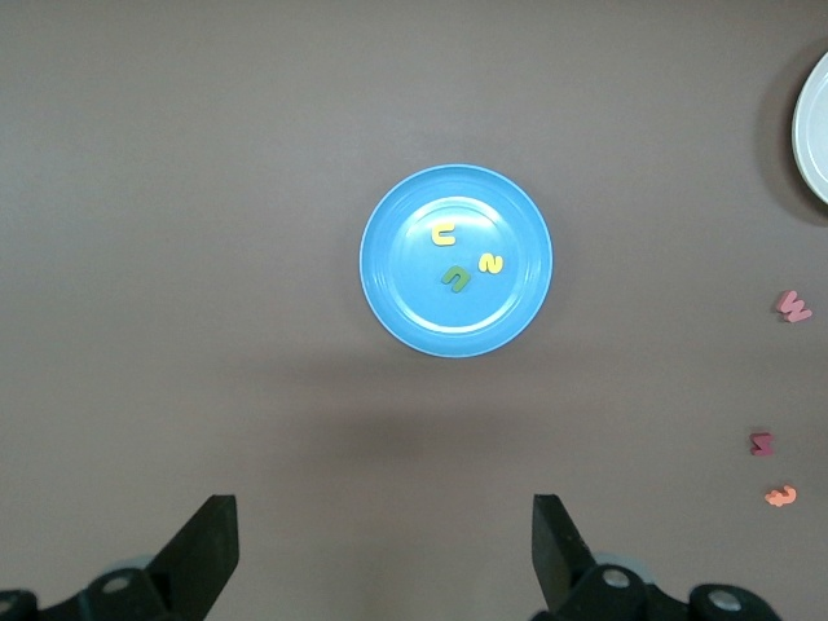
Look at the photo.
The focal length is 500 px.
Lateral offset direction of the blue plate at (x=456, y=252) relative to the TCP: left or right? right
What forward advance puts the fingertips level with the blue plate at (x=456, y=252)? 0.38 meters
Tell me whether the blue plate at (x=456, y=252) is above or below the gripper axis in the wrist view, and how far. 0.10 meters up
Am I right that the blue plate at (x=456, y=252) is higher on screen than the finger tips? yes
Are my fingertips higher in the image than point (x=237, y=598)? yes
